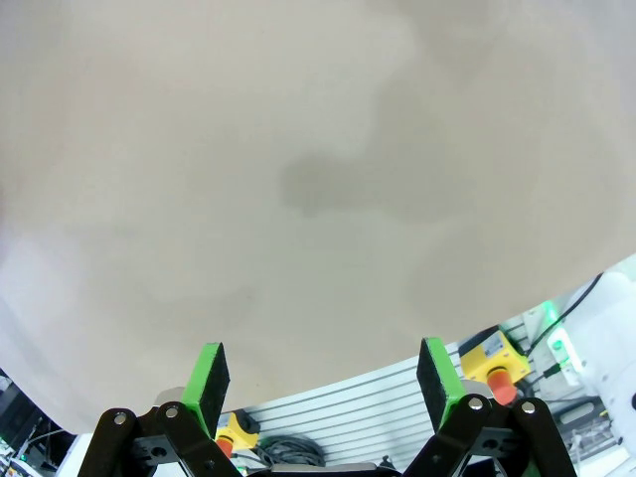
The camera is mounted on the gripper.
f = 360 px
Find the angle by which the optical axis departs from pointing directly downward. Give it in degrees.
28
